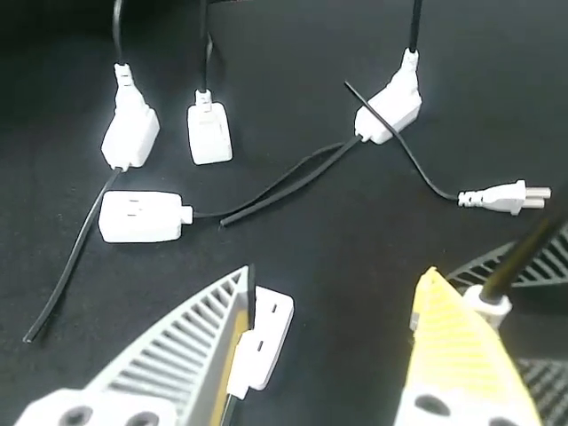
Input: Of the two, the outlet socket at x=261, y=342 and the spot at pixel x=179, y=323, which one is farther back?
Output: The outlet socket at x=261, y=342
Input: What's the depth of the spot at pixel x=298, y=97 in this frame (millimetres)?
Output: 347 millimetres
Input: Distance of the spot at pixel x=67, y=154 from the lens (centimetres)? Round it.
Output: 31 centimetres
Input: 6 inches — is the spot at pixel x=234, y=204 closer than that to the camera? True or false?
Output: False
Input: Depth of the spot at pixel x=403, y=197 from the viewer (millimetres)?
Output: 288 millimetres
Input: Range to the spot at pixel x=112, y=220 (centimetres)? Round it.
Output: 25 centimetres
